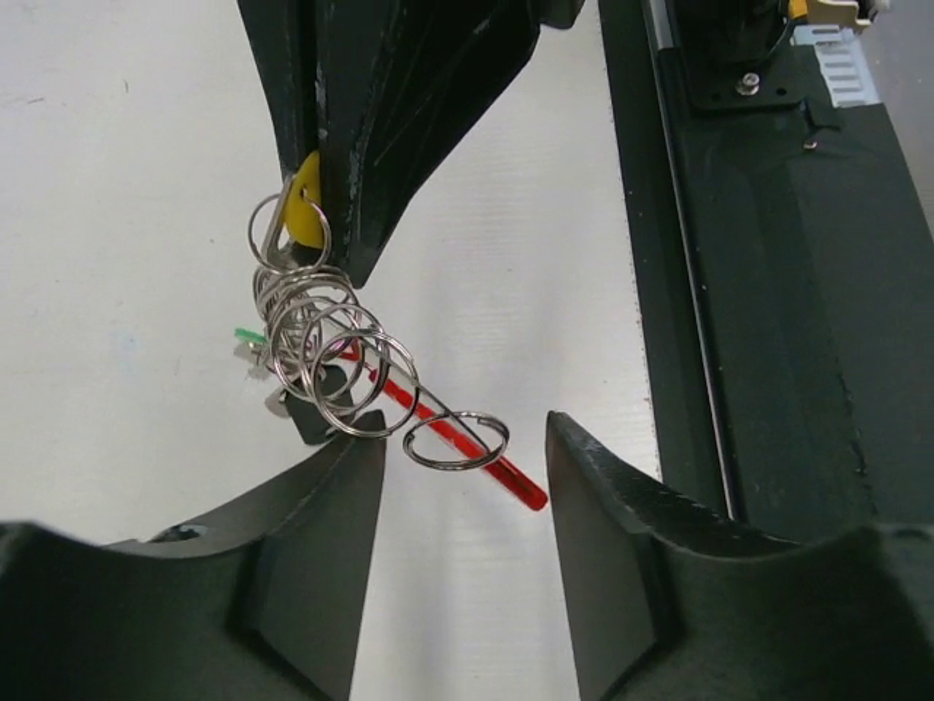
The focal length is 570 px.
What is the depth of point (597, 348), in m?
0.314
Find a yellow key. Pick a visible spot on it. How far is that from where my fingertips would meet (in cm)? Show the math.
Where the fingertips would meet: pixel (463, 425), depth ≈ 14.9 cm
Yellow key: pixel (302, 225), depth ≈ 12.4 cm
Forward = object depth - fingertip depth = 12.4 - 14.9 = -2.5 cm
Right of the fingertips ≈ -3.5 cm
Down from the fingertips ≈ -4.6 cm
Straight-line distance = √(forward² + right² + down²) = √((-2.5)² + (-3.5)² + (-4.6)²) = 6.3 cm
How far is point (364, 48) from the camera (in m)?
0.102
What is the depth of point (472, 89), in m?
0.138
